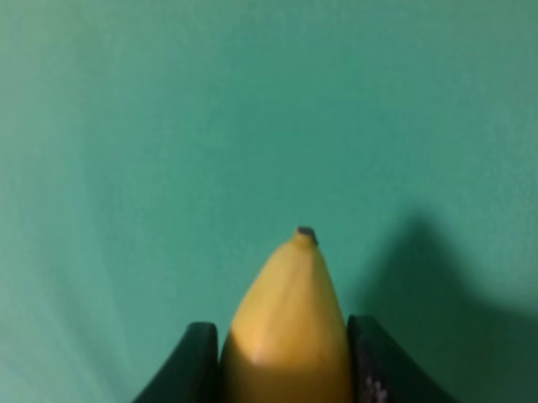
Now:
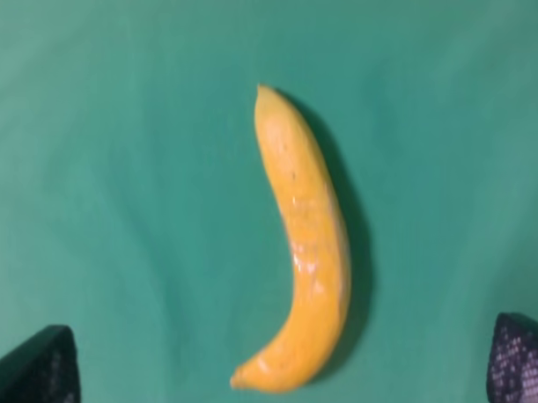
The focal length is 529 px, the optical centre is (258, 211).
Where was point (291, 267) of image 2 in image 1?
out of view
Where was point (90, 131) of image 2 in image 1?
[4, 184]
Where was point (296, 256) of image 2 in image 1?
out of view
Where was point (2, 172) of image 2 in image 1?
out of view
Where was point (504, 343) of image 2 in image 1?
on the gripper
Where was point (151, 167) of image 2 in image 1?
[106, 260]
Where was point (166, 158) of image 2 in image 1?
[129, 251]
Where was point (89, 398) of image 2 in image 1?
out of view
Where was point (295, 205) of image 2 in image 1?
out of view
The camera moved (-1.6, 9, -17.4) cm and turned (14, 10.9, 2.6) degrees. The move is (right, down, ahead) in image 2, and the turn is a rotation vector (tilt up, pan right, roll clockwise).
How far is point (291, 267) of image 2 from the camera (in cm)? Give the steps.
Same point in image 1: out of view, so can't triangulate
Depth ≈ 32.5 cm
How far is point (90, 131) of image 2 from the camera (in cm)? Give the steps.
Same point in image 1: (4, 184)
Lens distortion: small
Corrected for the turn = (4, 184) rotated by (-14, -10.9, -2.6) degrees = (-140, 336)
Parallax in x = -140 − 90 = -230 px
Pixels from centre = -140 − 258 = -398 px
Depth = (focal length × move right − pixels from centre × move ahead) ÷ parallax = (529 × (-1.6) − (-398) × (-17.4)) ÷ (-230) = (-846.4 − 6925.2) ÷ (-230) = -7771.6 ÷ (-230) = 33.8 cm
